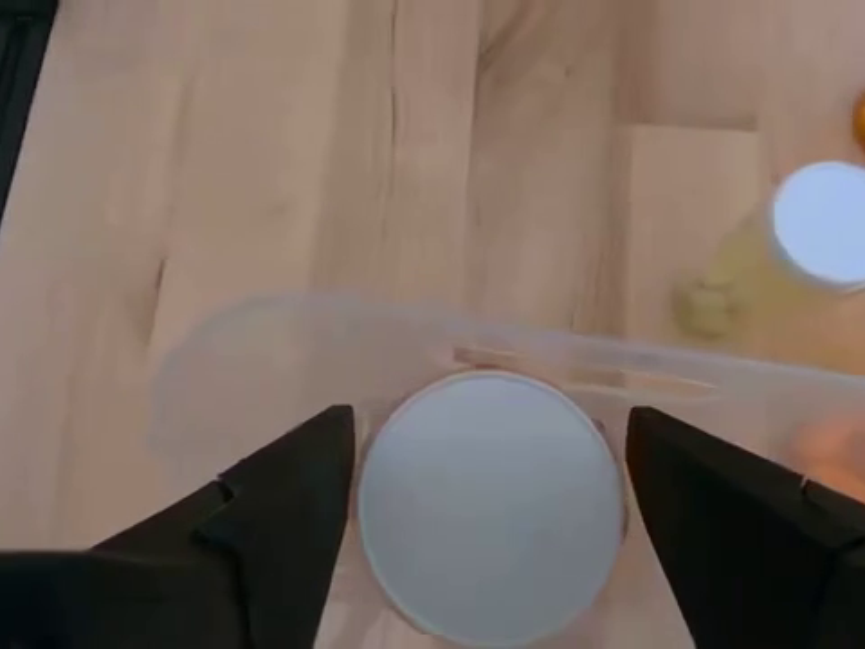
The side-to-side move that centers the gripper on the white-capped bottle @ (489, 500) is 0.3 cm to the left.
